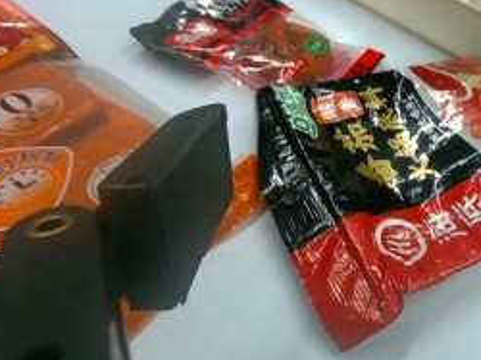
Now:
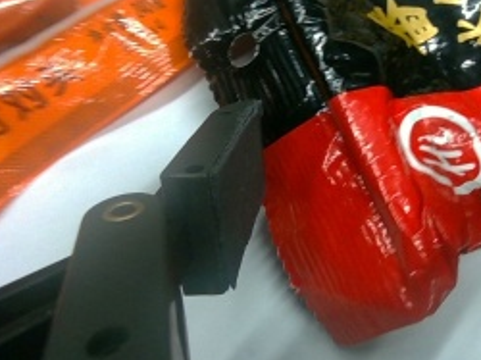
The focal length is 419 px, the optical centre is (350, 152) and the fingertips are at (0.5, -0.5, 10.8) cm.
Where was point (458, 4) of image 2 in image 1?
[409, 156]
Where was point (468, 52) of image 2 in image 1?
[415, 185]
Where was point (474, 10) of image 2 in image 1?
[419, 159]
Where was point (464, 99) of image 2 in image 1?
[412, 213]
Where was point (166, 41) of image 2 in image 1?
[249, 192]
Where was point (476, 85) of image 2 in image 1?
[419, 204]
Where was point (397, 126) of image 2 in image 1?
[373, 232]
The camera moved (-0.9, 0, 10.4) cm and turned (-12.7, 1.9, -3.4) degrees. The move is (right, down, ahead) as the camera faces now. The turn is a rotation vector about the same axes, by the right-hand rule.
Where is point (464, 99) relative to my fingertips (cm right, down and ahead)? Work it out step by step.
In image 1: (412, 213)
Lens distortion: small
With the camera's turn undone = (412, 213) rotated by (12.7, -1.9, 3.4) degrees = (396, 123)
Shift in x = 396 − 464 = -68 px
Pixels from centre = 396 − 350 = 46 px
Depth = (focal length × move right − pixels from centre × move ahead) / shift = (419 × (-0.9) − 46 × 10.4) / (-68) = (-377.1 − 478.4) / (-68) = -855.5 / (-68) = 12.6 cm
Right of the camera = (x − centre x) × depth / focal length = (464 − 350) × 12.6 / 419 = 3.4 cm
Down from the camera = (y − centre y) × depth / focal length = (99 − 152) × 12.6 / 419 = -1.6 cm
From the fingertips = (right, down, depth) − fingertips = (3.4, -1.6, 12.6) − (0.5, -0.5, 10.8) = (2.9, -1.1, 1.8) cm
Would closing now pinch that exact spot? no
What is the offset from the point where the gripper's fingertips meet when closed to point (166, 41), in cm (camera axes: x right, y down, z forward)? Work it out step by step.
In image 1: (249, 192)
Lens distortion: small
With the camera's turn undone = (249, 192) rotated by (12.7, -1.9, 3.4) degrees = (234, 92)
Shift in x = 234 − 166 = 68 px
Pixels from centre = 234 − 350 = -116 px
Depth = (focal length × move right − pixels from centre × move ahead) / shift = (419 × (-0.9) − (-116) × 10.4) / 68 = (-377.1 − (-1206.4)) / 68 = 829.3 / 68 = 12.2 cm
Right of the camera = (x − centre x) × depth / focal length = (166 − 350) × 12.2 / 419 = -5.4 cm
Down from the camera = (y − centre y) × depth / focal length = (41 − 152) × 12.2 / 419 = -3.2 cm
From the fingertips = (right, down, depth) − fingertips = (-5.4, -3.2, 12.2) − (0.5, -0.5, 10.8) = (-5.9, -2.7, 1.4) cm
Would closing now pinch that exact spot? no
